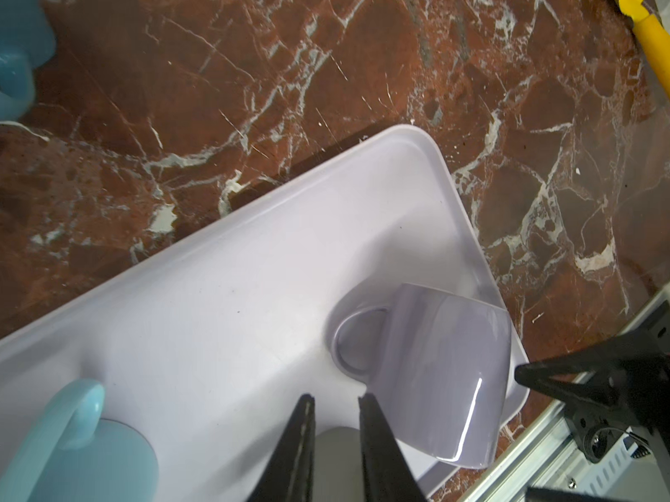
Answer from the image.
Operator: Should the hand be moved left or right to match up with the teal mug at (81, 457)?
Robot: Left, I think.
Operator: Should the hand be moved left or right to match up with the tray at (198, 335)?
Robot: Left, I think.
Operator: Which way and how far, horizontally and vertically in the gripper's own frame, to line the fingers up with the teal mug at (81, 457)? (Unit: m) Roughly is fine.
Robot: Move the gripper 0.14 m left and 0.08 m down.
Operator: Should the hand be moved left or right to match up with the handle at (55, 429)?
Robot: Left, I think.
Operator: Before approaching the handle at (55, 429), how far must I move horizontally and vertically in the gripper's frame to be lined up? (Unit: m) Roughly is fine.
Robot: Aligning the claw with the handle at (55, 429) in the end effector's frame takes 0.13 m left and 0.04 m down.
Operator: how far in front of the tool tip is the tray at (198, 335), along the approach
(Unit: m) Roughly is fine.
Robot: Roughly 0.09 m ahead of the tips.
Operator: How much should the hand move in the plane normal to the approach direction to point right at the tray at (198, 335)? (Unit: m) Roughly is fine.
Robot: The alignment correction needed for the tray at (198, 335) in the gripper's frame is 0.10 m left and 0.05 m down.
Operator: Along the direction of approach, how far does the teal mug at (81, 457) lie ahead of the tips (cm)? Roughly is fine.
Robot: 3 cm in the pointing direction.
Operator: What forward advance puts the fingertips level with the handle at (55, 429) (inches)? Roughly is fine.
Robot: Around 1 in forward.
